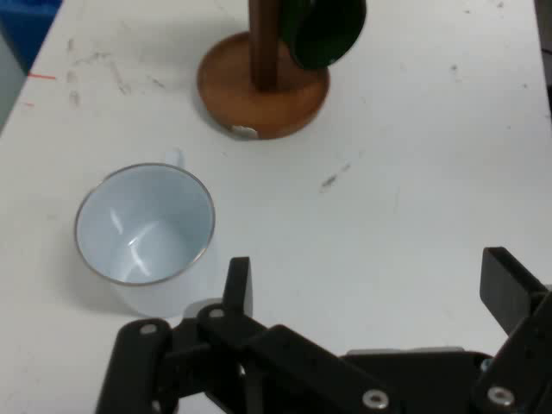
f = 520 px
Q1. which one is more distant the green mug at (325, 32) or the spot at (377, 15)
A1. My answer is the spot at (377, 15).

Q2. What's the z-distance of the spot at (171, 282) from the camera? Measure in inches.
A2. I'd say 15.6 inches.

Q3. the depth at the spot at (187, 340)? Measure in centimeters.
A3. That's 13.7 centimeters.

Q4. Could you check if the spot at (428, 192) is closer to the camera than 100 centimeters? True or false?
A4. true

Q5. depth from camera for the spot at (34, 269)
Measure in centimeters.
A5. The depth is 47.4 centimeters.

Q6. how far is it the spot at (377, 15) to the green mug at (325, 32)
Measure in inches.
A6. 6.5 inches

